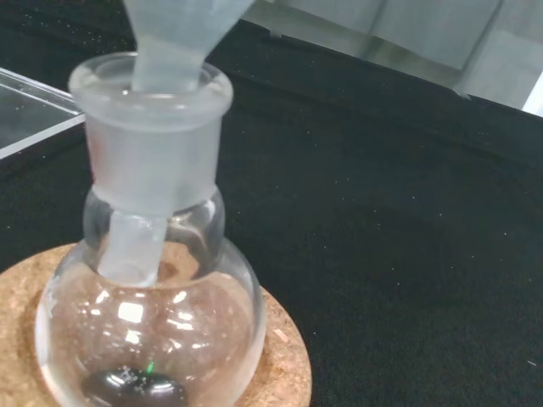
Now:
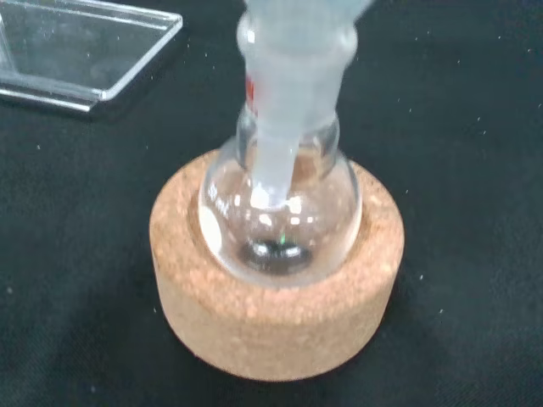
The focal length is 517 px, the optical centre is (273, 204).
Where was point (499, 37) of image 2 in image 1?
[412, 197]
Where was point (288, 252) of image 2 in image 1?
[155, 385]
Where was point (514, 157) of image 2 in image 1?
[427, 314]
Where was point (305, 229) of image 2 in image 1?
[182, 355]
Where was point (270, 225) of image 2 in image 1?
[137, 344]
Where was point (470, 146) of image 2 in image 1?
[383, 294]
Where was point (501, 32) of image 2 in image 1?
[415, 193]
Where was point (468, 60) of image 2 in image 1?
[384, 211]
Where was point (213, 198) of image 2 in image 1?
[65, 295]
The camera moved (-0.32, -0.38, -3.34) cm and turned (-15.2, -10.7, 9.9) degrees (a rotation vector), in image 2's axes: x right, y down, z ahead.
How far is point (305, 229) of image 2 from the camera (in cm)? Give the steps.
Match in image 1: (182, 355)
Lens distortion: small
Corrected for the turn = (182, 355) rotated by (15.2, 10.7, -9.9) degrees = (296, 218)
Disparity in y = 218 - 229 = -11 px
Pixels from centre = 218 - 204 = 14 px
Depth = (focal length * move down - pixels from centre * move ahead) / disparity = (517 * (-0.38) - 14 * (-3.34)) / (-11) = (-196.46 - (-46.76)) / (-11) = -149.7 / (-11) = 13.6 cm
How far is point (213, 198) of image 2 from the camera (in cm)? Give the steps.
Match in image 1: (65, 295)
Lens distortion: small
Corrected for the turn = (65, 295) rotated by (15.2, 10.7, -9.9) degrees = (179, 180)
Disparity in x = 179 - 213 = -34 px
Pixels from centre = 179 - 273 = -94 px
Depth = (focal length * move right - pixels from centre * move ahead) / disparity = (517 * (-0.32) - (-94) * (-3.34)) / (-34) = (-165.44 - 313.96) / (-34) = -479.4 / (-34) = 14.1 cm
